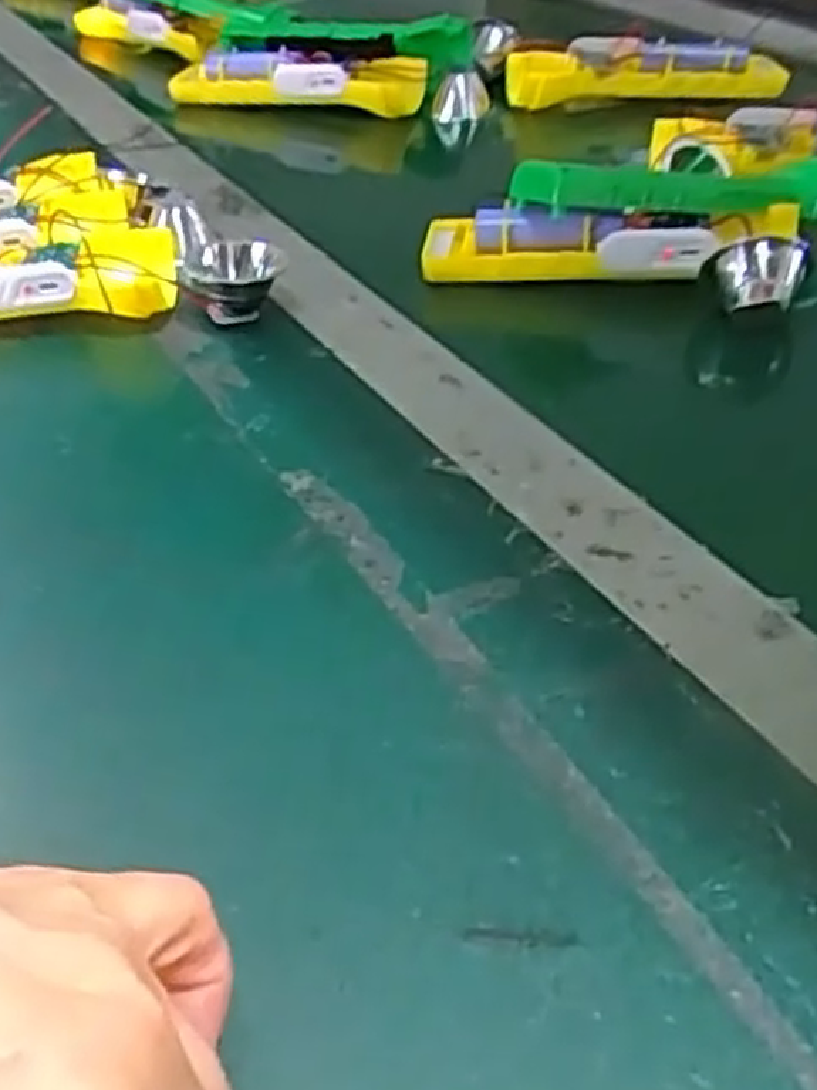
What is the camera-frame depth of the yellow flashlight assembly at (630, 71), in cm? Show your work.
Opposite edges: (503, 82), (788, 70)
Real size across the line of sight: about 18.3 cm
Size in the image = sqrt((788 - 503)^2 + (82 - 70)^2) = 285 px
Focal length: about 1130 px
Distance = focal length * real size / size in the image = 1130 * 18.3 / 285 = 72.6 cm
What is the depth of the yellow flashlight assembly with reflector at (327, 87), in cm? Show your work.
Opposite edges: (183, 69), (487, 114)
Real size across the line of sight: about 20.0 cm
Size in the image = sqrt((487 - 183)^2 + (114 - 69)^2) = 307 px
Distance = focal length * real size / size in the image = 1130 * 20.0 / 307 = 73.6 cm
